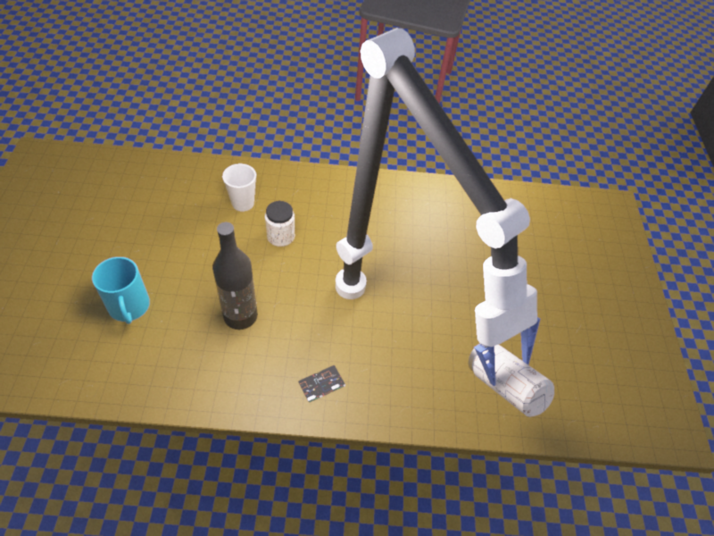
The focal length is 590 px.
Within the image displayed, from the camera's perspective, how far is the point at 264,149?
2.64 metres

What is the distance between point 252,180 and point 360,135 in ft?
4.42

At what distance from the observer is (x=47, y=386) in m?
1.20

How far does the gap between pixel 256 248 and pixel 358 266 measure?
288 millimetres

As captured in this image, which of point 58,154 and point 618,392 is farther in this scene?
point 58,154

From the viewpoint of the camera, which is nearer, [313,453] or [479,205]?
[479,205]

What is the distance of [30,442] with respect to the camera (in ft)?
5.96

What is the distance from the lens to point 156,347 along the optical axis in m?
1.26

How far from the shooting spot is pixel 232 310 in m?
1.24

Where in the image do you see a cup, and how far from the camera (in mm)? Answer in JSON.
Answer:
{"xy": [239, 179], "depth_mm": 1491}

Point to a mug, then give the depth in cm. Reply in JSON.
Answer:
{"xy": [119, 279], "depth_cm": 130.6}

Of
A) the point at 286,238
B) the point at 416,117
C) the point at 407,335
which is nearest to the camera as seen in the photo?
the point at 416,117

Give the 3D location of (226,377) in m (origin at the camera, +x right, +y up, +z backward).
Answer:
(-0.272, -0.227, -1.232)

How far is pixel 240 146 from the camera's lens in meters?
2.65

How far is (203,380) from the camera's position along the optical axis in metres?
1.23

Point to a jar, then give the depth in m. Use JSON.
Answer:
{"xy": [279, 223], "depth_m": 1.373}

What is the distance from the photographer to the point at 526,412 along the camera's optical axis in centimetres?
97.4

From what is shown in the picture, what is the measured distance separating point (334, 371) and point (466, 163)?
1.915ft

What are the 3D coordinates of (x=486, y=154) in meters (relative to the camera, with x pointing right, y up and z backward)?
(0.596, 0.518, -2.717)

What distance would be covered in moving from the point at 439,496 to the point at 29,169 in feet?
4.86
